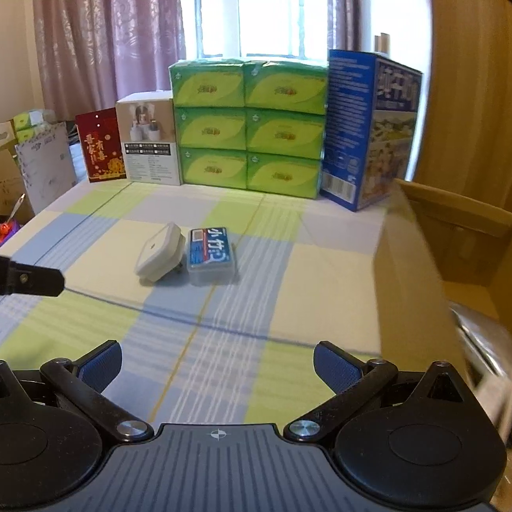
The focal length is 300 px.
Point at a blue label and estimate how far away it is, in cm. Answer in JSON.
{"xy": [208, 242], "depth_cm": 36.4}
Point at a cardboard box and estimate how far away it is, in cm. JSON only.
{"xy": [145, 114], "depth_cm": 48.8}
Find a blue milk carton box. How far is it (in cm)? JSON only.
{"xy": [372, 91], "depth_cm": 33.5}
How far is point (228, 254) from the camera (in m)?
0.346
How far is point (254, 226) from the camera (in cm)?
44.6
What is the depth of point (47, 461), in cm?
4.1
